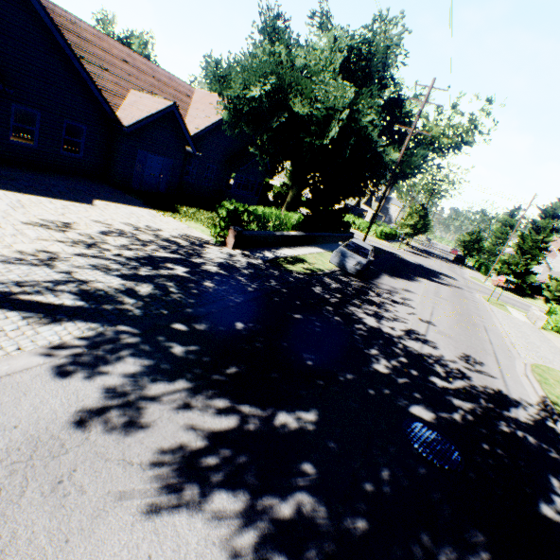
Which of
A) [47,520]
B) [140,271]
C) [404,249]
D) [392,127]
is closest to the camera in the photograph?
[47,520]

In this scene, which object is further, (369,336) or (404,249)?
(404,249)

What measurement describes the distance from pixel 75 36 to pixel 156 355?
20363 mm

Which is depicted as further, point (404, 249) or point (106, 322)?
point (404, 249)

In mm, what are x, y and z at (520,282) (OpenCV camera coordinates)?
(29724, 263, 36507)

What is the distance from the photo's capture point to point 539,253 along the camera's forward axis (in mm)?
35122

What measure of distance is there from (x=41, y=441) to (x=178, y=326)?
312 cm

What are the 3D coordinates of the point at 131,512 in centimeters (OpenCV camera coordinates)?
(-152, 237, 319)

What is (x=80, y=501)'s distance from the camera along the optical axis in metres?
3.14

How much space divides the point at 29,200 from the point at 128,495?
1122 centimetres

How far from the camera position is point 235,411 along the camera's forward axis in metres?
4.89

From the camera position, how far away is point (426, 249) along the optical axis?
63.8 m

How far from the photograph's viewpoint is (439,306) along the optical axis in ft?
55.1

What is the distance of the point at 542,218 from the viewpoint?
35.8m

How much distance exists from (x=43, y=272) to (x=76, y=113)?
12597 millimetres

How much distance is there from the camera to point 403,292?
17054 millimetres

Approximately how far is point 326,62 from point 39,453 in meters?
20.8

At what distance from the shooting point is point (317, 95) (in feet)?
55.7

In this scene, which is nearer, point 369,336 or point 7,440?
point 7,440

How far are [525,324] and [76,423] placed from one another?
84.5 ft

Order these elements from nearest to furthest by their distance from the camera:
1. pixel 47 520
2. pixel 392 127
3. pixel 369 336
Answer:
1. pixel 47 520
2. pixel 369 336
3. pixel 392 127

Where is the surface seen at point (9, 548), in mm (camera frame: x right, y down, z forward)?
(-2286, 2270, 2679)

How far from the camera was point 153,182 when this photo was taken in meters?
19.0
